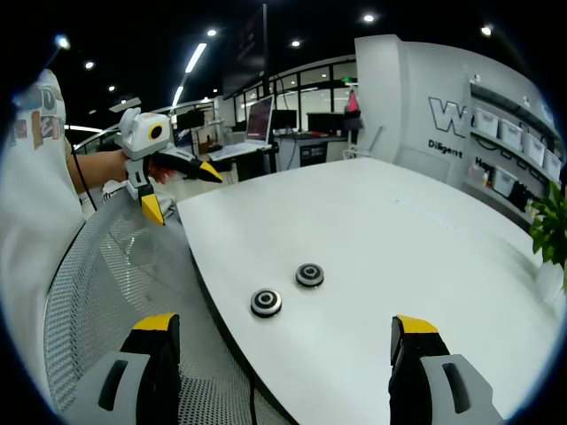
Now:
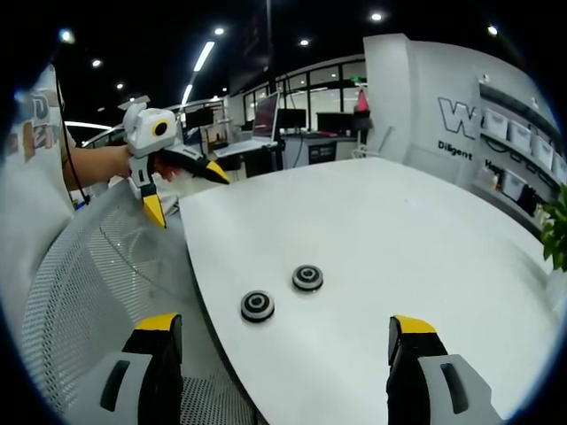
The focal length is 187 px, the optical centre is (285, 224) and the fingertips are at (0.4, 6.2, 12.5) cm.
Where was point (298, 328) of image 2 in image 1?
[303, 323]
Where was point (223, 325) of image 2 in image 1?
[234, 321]
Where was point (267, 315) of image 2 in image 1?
[275, 311]
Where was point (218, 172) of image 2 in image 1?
[212, 172]
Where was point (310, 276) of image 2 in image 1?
[312, 274]
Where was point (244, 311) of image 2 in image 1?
[254, 307]
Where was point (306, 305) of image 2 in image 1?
[309, 301]
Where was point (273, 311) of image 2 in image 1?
[280, 307]
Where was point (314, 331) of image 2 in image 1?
[320, 324]
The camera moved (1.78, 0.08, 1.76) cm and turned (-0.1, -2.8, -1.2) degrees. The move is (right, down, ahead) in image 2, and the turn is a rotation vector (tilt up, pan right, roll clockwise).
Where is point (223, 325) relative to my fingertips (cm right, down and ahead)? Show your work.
Same point in image 1: (234, 321)
Lens distortion: too large to triangulate
Depth by eye ≈ 19.9 cm
Right of the camera ≈ -7.7 cm
Down from the camera ≈ 12.5 cm
Offset = (right, down, depth) − fingertips = (-7.7, 12.5, 19.9) − (0.4, 6.2, 12.5) = (-8.1, 6.3, 7.4) cm
Between the fingers? no
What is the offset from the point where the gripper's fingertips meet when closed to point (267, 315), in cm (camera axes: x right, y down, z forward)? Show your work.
Same point in image 1: (275, 311)
Lens distortion: too large to triangulate
Depth by eye ≈ 20.1 cm
Right of the camera ≈ -2.2 cm
Down from the camera ≈ 10.7 cm
Offset = (right, down, depth) − fingertips = (-2.2, 10.7, 20.1) − (0.4, 6.2, 12.5) = (-2.6, 4.5, 7.6) cm
Between the fingers? no
